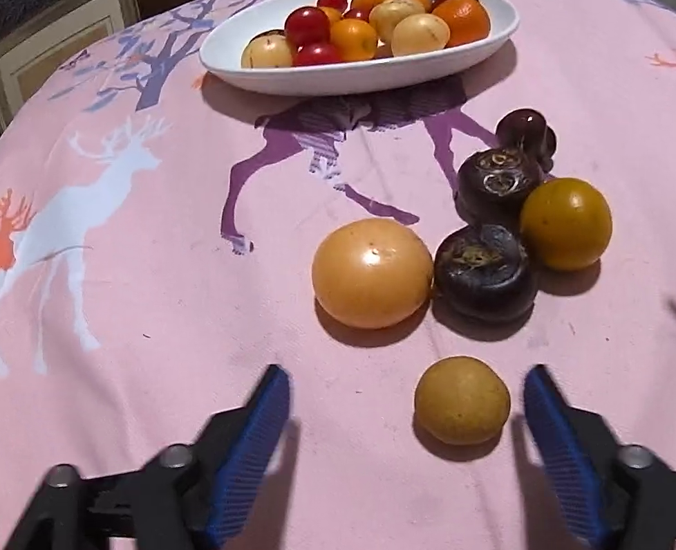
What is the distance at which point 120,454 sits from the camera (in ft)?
0.443

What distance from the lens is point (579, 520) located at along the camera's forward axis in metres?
0.061

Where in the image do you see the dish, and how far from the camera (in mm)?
(502, 12), 278 mm

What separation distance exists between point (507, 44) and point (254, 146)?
22.4cm

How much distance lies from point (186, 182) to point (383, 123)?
0.398 feet

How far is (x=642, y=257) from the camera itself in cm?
15.1

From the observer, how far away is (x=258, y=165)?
0.231 meters

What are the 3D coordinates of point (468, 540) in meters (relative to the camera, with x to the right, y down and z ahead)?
(0.036, 0.079, 0.104)

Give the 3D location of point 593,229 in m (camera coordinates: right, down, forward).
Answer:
(0.091, -0.016, 0.133)

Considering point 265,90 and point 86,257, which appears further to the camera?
point 265,90

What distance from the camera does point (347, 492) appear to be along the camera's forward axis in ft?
0.397

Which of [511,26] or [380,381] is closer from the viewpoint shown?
[380,381]

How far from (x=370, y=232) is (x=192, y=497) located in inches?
4.17

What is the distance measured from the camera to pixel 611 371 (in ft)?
0.414

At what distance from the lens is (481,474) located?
116 millimetres

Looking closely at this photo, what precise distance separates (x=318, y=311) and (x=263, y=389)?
6.4 centimetres

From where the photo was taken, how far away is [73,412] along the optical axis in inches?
5.88

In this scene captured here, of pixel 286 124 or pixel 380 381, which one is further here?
pixel 286 124
